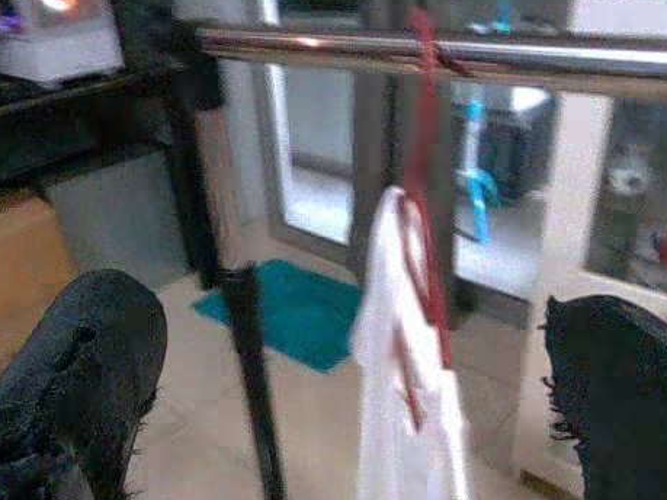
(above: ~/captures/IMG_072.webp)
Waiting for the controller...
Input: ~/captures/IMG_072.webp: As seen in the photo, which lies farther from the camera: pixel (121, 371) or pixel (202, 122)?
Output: pixel (202, 122)
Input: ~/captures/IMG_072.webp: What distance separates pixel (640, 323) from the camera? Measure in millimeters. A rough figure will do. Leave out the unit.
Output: 87
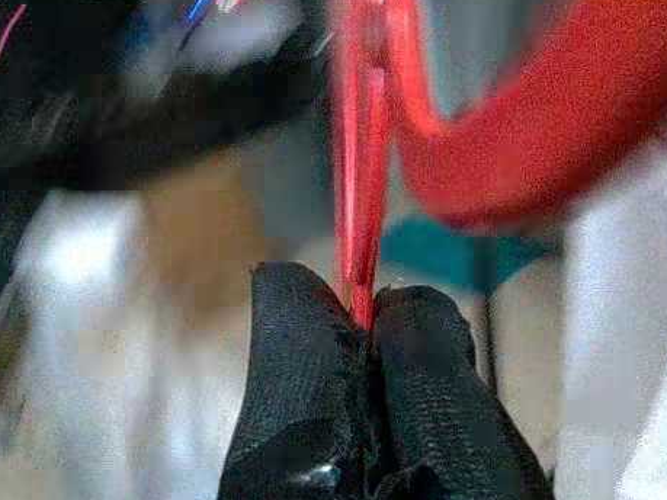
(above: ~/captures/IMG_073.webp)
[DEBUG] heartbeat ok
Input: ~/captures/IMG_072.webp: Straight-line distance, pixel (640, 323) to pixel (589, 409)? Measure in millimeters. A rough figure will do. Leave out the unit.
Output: 15
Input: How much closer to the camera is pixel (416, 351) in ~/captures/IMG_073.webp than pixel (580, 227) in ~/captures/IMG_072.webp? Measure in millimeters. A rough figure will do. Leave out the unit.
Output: 759
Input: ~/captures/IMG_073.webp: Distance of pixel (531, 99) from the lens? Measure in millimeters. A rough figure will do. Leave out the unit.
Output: 75
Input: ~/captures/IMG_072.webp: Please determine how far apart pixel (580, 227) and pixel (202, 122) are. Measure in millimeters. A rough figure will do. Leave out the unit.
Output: 621
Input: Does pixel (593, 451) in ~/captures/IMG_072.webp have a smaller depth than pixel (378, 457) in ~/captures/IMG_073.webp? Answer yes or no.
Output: no
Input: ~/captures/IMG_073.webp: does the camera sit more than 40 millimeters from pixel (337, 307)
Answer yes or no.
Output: yes
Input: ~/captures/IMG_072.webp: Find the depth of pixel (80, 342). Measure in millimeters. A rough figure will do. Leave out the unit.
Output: 74
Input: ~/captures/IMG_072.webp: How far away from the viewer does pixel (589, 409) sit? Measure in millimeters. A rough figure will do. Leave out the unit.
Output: 86
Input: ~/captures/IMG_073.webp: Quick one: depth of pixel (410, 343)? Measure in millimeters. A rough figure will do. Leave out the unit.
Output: 73
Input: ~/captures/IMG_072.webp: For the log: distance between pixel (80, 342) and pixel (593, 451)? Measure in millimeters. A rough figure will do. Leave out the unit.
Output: 71
